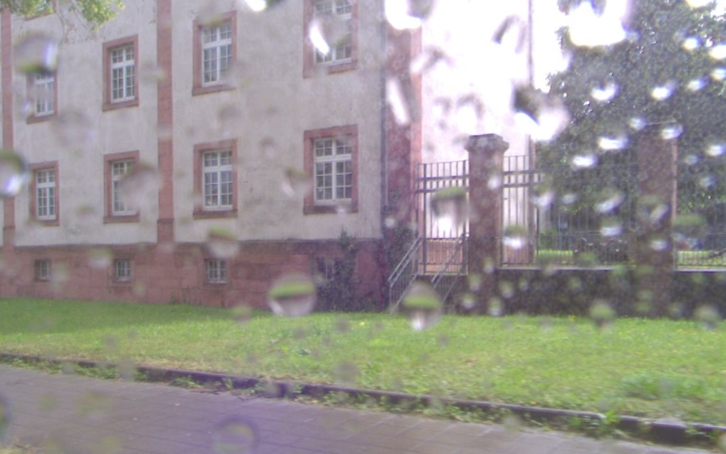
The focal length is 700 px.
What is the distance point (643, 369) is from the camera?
7267mm

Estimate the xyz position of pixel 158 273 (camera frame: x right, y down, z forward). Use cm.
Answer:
(-599, 131, 2036)

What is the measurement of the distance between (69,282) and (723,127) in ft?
82.2

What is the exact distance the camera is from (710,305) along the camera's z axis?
43.1 ft

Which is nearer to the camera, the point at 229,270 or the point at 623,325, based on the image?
the point at 623,325

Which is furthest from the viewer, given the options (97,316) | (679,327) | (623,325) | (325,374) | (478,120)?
(478,120)

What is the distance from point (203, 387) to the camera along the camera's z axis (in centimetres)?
745

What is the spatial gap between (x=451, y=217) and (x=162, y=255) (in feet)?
27.5

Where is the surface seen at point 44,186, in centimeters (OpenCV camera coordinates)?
(-1068, -132, 2343)

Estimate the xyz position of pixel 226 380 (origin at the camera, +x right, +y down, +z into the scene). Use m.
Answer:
(-1.46, 1.57, 7.40)

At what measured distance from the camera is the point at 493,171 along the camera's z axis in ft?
50.3

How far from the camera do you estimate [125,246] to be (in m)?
21.1

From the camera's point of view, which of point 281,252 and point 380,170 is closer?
point 380,170

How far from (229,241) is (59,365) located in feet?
34.5

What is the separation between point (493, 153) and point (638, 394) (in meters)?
9.71

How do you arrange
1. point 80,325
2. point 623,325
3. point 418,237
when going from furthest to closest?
point 418,237
point 80,325
point 623,325

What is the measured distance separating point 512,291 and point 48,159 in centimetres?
1616

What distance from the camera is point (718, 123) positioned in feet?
95.1

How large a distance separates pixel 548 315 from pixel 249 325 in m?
6.29

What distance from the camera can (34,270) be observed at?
2331 cm

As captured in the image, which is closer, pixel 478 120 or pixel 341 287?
pixel 341 287

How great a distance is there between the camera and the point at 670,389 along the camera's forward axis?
6.03 m

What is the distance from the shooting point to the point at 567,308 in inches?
568
